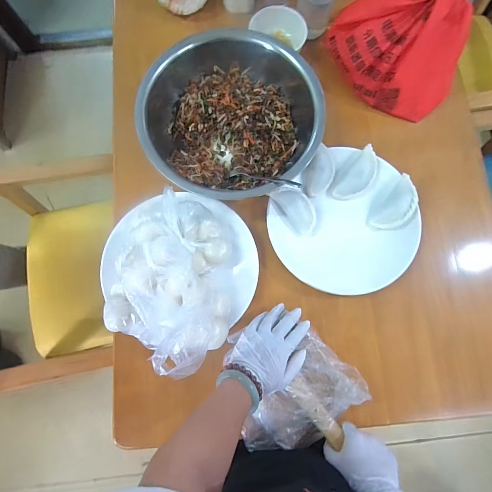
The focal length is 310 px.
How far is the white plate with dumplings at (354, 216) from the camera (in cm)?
61.1
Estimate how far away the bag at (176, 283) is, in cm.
52.7
